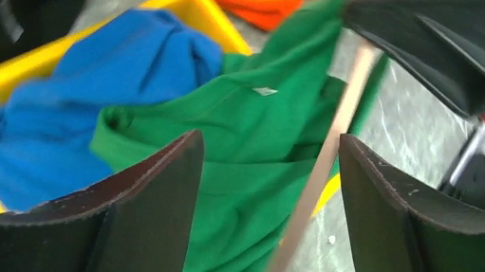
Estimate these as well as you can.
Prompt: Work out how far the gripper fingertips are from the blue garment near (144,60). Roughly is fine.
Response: approx 172 mm

